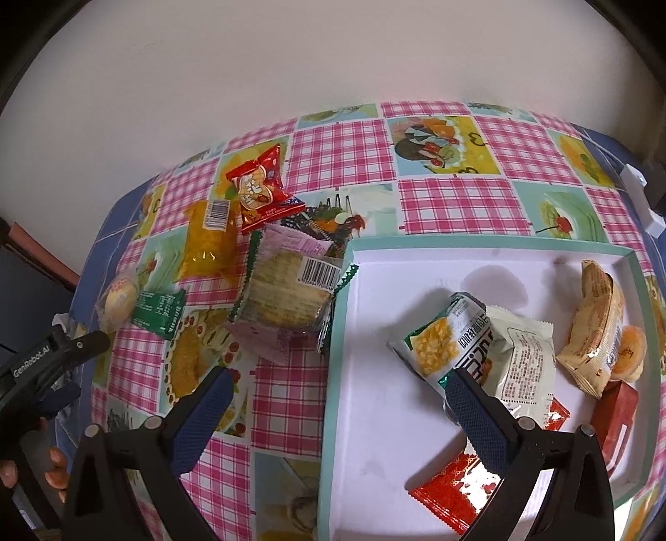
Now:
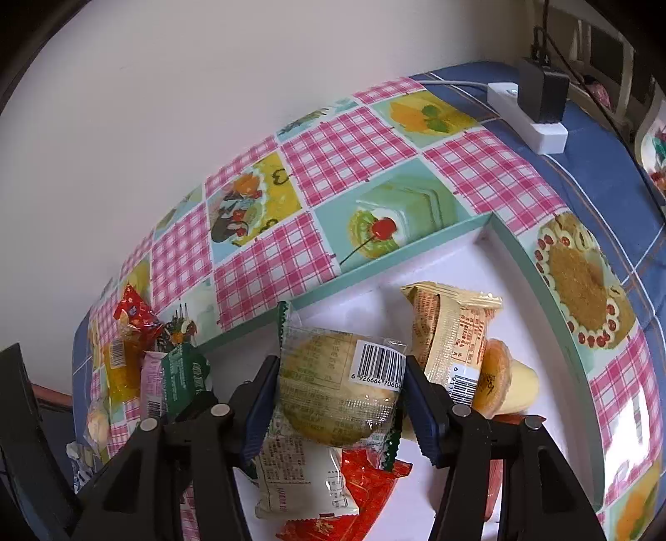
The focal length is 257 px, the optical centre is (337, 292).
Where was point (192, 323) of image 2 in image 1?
[357, 216]
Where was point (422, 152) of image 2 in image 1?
[584, 186]
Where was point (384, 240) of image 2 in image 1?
[564, 232]
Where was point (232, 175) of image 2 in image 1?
[420, 113]
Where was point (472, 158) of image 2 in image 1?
[612, 210]
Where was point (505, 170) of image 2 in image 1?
[629, 229]
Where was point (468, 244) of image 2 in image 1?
[610, 264]
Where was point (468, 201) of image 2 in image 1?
[610, 236]
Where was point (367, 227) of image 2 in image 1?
[553, 217]
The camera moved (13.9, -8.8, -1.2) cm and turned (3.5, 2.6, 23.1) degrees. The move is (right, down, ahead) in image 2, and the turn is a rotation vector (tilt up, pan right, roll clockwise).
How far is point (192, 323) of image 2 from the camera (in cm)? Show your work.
Same point in image 1: (357, 216)
Lens distortion: too large to triangulate
Depth ≈ 24.4 cm
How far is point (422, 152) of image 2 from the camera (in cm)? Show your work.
Same point in image 1: (584, 186)
Lens distortion: too large to triangulate
Depth ≈ 21.5 cm
